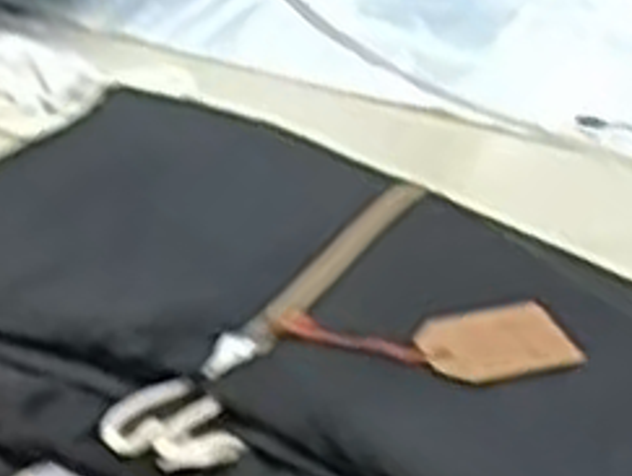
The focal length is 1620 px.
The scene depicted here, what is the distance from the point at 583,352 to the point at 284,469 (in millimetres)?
231

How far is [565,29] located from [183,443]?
0.86m

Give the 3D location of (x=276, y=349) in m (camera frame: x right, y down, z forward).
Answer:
(-0.025, 0.070, 1.022)

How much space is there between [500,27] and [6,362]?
31.04 inches

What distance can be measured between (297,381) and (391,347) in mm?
74

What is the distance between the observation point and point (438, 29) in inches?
64.58

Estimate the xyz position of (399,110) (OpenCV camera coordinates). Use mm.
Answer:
(73, -113, 1434)

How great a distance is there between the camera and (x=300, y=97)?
1.47 meters

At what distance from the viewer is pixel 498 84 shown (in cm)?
157.6

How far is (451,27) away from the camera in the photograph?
5.414 feet

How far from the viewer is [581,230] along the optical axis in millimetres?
1342

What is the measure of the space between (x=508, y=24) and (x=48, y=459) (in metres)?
0.84

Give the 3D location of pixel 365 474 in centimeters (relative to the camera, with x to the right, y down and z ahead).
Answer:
(2.8, 13.4, 93.5)

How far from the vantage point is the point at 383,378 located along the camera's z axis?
1013 millimetres

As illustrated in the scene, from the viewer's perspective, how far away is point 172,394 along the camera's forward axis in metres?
0.98

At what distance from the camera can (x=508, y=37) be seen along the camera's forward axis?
64.57 inches

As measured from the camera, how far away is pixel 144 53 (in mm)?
1527

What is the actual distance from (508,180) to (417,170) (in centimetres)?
8.6
